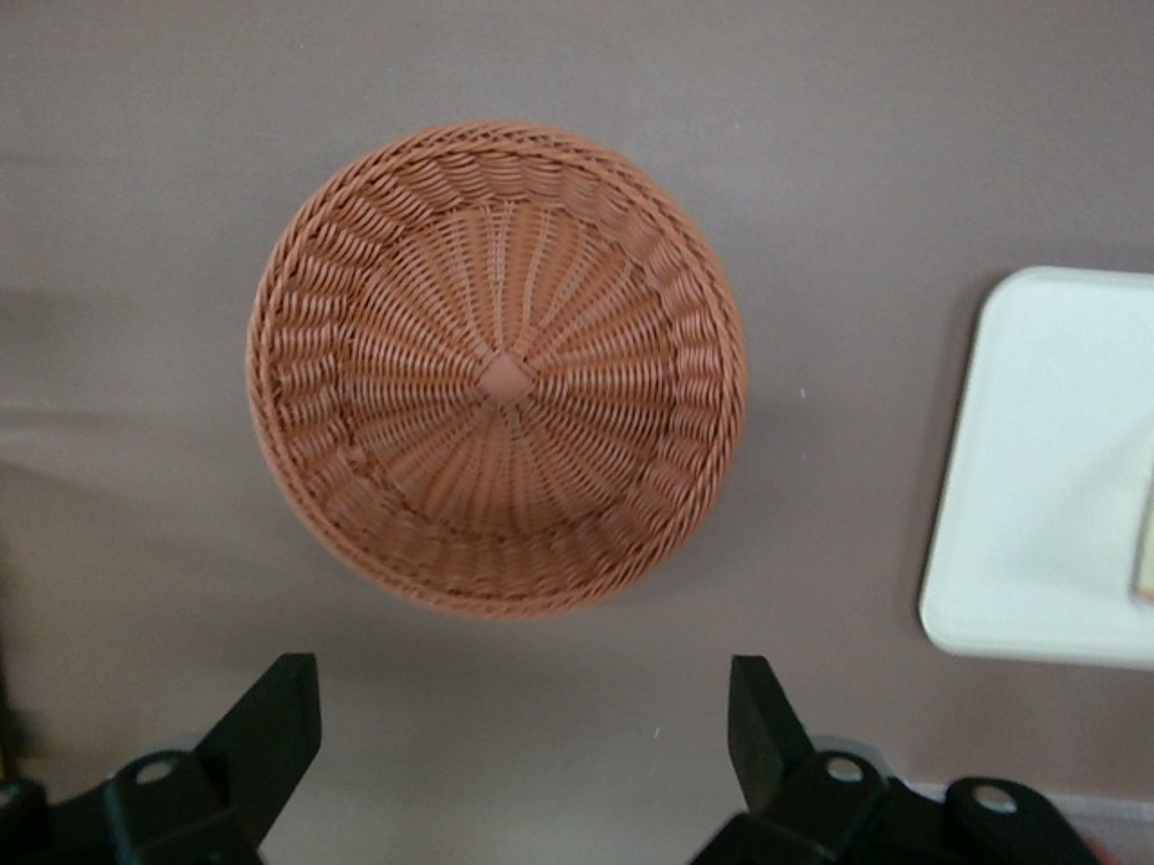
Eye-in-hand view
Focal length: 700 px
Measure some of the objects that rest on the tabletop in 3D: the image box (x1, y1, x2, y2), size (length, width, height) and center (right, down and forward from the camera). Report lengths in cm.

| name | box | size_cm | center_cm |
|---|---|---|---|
| brown wicker basket | [247, 123, 746, 618] | [28.2, 28.1, 5.9] | [-4.8, -3.2, 43.6] |

